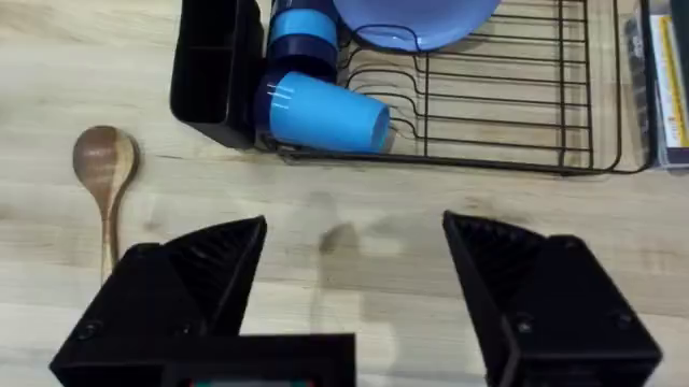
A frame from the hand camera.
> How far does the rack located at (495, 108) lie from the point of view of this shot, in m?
About 0.472 m.
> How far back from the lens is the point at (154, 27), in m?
About 0.495 m.
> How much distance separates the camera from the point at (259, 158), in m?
About 0.466 m.
